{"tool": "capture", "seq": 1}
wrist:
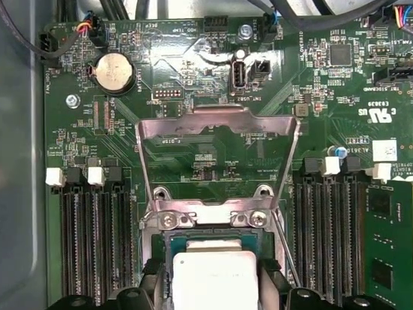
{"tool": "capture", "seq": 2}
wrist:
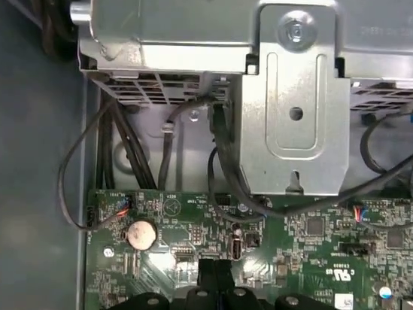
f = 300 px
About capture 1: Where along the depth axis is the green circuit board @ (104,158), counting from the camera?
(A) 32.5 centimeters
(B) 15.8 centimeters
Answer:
B
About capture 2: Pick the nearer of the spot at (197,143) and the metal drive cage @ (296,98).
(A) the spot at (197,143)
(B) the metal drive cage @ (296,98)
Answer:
B
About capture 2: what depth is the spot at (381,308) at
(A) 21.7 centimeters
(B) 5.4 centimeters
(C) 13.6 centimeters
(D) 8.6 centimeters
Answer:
A
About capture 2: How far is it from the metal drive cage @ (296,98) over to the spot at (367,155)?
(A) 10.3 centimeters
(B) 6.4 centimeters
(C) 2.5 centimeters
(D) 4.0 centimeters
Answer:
A
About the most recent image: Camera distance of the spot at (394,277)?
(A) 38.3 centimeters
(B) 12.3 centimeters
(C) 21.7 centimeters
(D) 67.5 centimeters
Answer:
C
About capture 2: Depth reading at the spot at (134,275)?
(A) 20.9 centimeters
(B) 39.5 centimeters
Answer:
A
